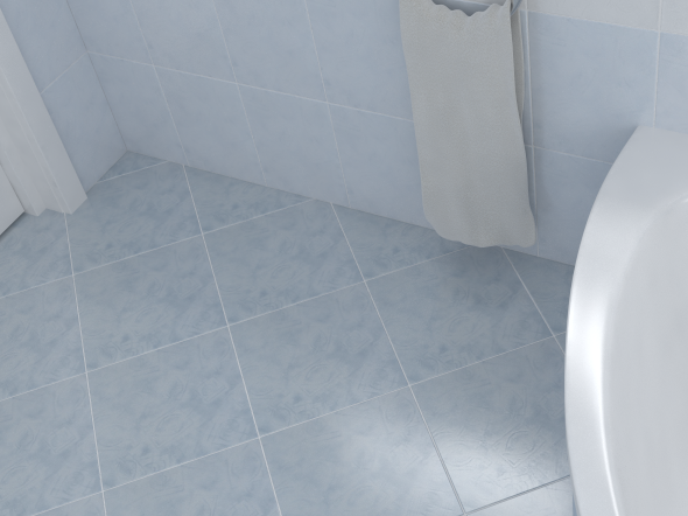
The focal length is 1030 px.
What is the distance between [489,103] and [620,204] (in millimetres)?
363

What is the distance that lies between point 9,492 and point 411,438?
838mm

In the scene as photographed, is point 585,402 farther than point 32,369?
No

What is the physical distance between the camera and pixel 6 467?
2.23m

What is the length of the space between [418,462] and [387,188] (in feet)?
2.37

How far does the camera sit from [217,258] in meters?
2.57

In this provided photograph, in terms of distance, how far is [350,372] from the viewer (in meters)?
2.25

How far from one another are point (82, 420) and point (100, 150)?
0.86 metres

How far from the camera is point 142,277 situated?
257 centimetres

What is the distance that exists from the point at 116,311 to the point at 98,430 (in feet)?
1.13

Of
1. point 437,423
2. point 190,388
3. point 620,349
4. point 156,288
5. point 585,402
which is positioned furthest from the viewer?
point 156,288

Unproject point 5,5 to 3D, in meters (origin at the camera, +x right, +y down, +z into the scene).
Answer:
(-0.78, -0.59, 2.44)

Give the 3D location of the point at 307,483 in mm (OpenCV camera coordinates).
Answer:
(-72, 449, 2070)

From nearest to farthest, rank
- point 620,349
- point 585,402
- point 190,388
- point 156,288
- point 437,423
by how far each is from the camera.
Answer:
point 585,402 → point 620,349 → point 437,423 → point 190,388 → point 156,288

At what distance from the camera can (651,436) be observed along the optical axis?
1.79 meters

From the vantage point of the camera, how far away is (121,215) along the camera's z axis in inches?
108

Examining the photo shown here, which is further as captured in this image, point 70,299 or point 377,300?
point 70,299

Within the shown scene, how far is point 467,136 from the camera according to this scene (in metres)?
2.14

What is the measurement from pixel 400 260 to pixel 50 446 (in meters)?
0.88

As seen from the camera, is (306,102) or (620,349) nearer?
(620,349)

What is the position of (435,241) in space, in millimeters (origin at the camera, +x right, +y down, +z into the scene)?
(221, -41, 2486)

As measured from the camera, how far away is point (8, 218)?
2.77 meters

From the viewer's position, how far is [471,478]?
2.01m
